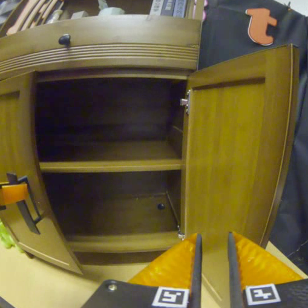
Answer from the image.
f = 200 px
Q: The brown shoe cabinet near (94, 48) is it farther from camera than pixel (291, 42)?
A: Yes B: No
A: B
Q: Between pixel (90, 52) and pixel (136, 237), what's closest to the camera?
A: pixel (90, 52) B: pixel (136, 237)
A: A
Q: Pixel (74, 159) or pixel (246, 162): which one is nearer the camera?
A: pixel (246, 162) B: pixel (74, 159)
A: A
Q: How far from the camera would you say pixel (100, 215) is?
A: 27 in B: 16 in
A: A
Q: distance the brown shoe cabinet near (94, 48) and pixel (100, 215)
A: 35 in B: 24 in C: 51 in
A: B
